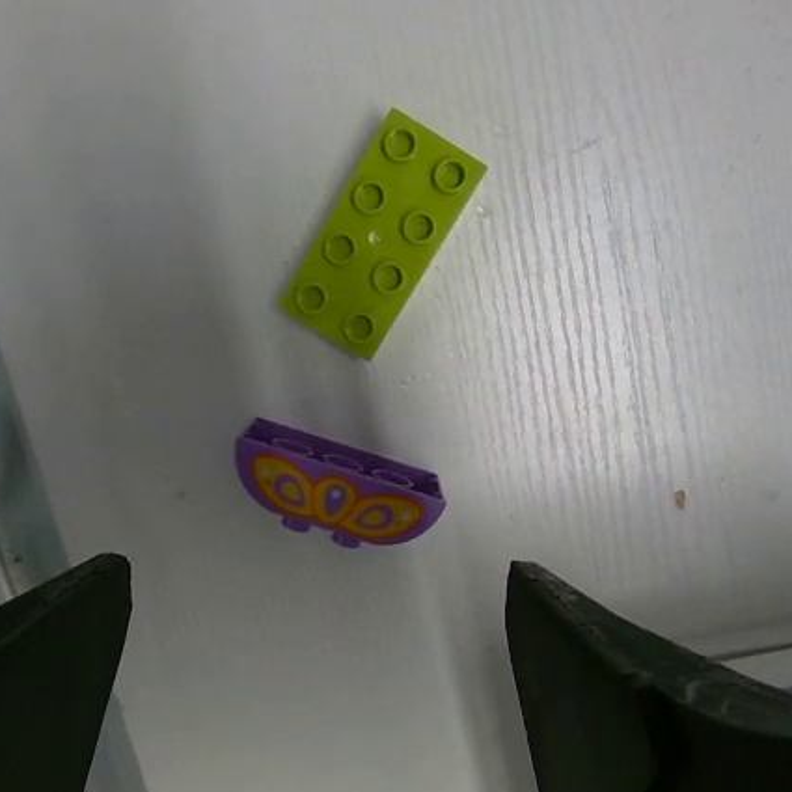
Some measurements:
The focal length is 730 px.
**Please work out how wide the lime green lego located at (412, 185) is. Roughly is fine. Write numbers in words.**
Three centimetres.

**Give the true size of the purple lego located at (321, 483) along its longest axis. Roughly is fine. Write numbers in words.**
Six centimetres.

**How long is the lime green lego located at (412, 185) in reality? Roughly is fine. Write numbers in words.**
Six centimetres.

